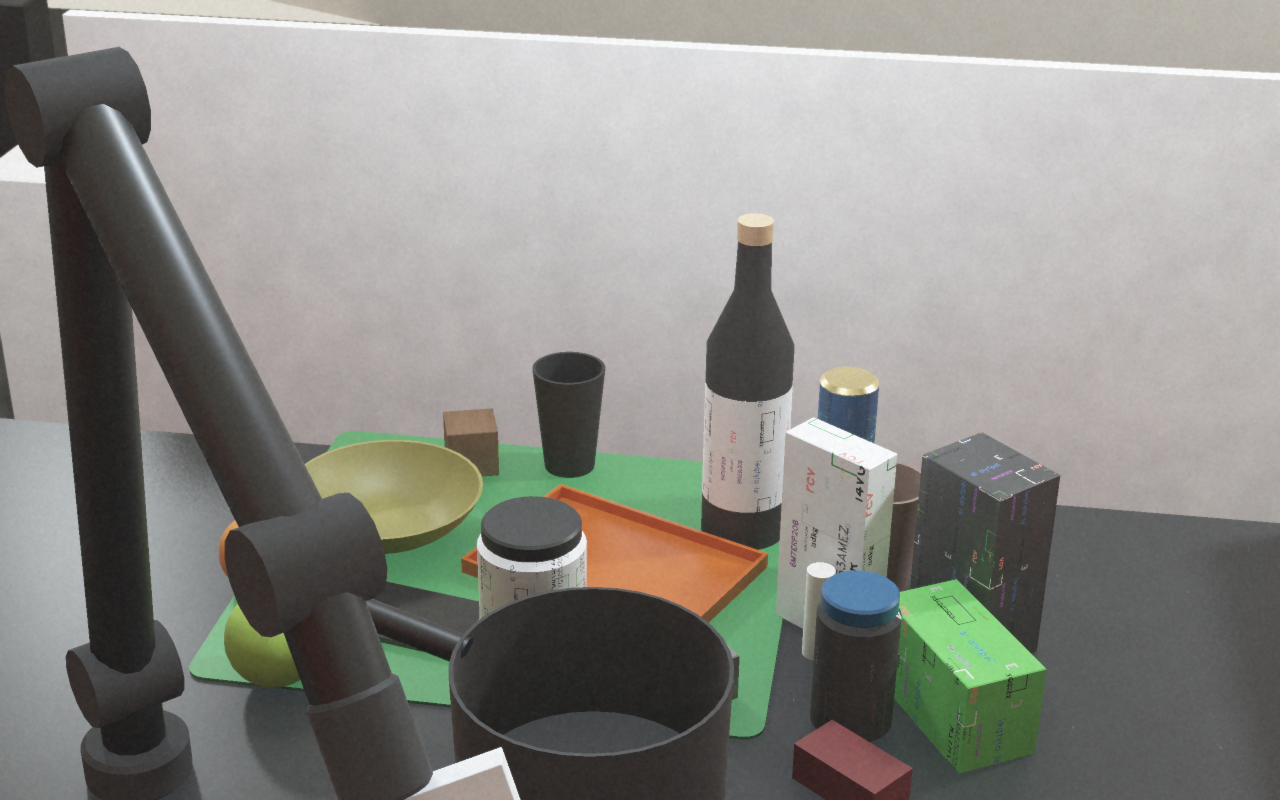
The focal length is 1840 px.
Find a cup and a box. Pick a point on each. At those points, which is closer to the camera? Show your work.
Cup: at (569, 410), depth ≈ 170.6 cm
Box: at (987, 529), depth ≈ 141.8 cm
Depths: 141.8 < 170.6
Answer: box
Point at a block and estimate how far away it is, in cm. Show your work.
Location: (474, 438)
Edge pixels: (444, 444), (497, 441)
Apparent size = √((497 - 444)² + (444 - 441)²) = 53 px
Real size ≈ 5.0 cm
Distance = focal length · real size / apparent size = 1840 · 5.0 / 53 = 173.6 cm
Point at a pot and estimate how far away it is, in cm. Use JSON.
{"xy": [587, 693], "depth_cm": 141.4}
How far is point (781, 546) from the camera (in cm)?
151.4
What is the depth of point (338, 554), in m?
0.940
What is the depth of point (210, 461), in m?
0.973
